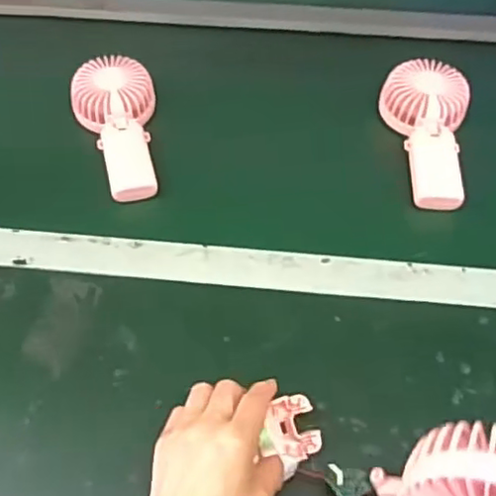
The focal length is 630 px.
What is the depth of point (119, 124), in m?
0.640
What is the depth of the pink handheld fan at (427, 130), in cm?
64.7
